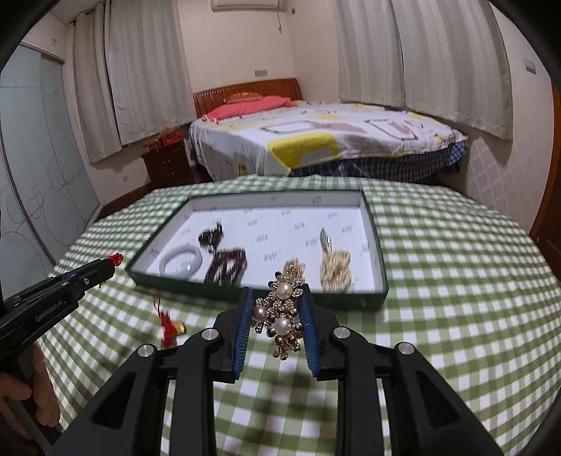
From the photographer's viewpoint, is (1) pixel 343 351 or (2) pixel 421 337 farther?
(2) pixel 421 337

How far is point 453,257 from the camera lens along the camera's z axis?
0.715ft

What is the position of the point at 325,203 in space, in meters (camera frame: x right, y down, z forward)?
(0.086, -0.062, 0.347)

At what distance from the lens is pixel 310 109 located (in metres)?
1.42

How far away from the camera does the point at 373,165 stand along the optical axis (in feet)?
2.19

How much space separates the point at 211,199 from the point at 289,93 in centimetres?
264.0

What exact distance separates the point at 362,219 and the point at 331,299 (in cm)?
17.1

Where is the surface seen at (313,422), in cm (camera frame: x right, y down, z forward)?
(3.1, 14.0, 11.9)

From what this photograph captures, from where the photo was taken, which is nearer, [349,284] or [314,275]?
[349,284]

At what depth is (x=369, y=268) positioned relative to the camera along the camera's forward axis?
0.23 m

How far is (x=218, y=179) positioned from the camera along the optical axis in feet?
4.11

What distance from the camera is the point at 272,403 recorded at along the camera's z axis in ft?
0.45

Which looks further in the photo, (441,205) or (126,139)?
(126,139)

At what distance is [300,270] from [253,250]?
0.08 m

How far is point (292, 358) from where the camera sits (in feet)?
0.55

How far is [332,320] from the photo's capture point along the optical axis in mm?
84

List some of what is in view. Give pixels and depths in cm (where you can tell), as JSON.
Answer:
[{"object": "pale bangle", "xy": [181, 261]}, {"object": "shallow green tray", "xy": [380, 277], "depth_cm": 19.3}, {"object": "red pillow", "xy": [245, 107], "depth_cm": 177.8}, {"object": "pearl brooch", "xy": [281, 312], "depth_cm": 10.9}, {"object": "dark red bracelet", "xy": [228, 268]}, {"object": "bed", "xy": [316, 140], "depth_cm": 54.3}]

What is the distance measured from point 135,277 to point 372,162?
2.448 ft
